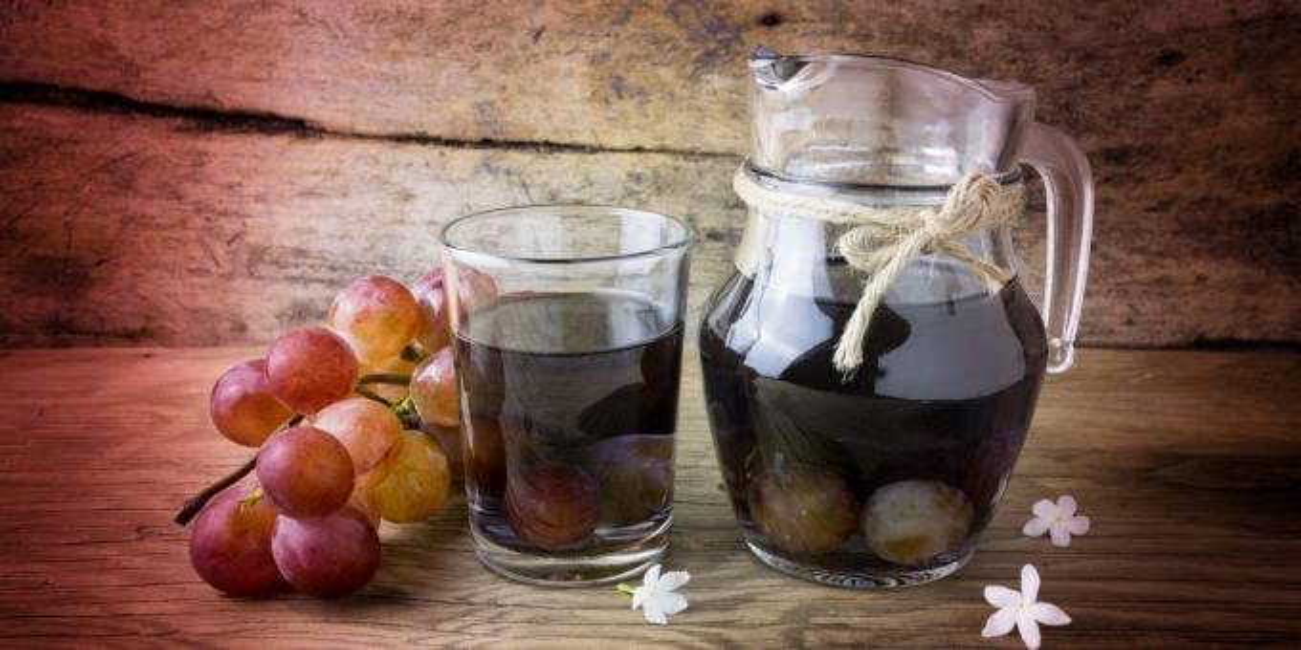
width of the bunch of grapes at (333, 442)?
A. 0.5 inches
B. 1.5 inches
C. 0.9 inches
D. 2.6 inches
D
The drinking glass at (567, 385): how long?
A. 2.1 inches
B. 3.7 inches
B
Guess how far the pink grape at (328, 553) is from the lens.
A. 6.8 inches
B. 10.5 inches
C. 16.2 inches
C
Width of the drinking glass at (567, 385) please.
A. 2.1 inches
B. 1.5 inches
A
